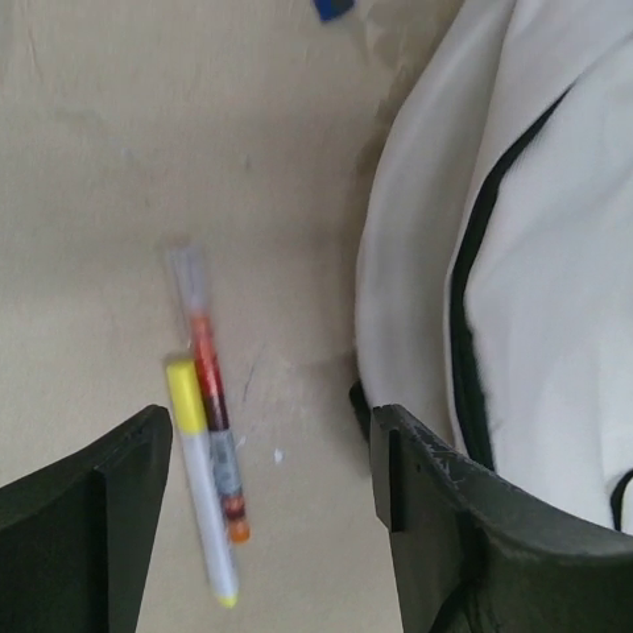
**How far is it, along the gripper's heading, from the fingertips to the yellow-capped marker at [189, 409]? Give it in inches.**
About 2.2 in.

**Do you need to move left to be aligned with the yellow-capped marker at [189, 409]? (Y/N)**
Y

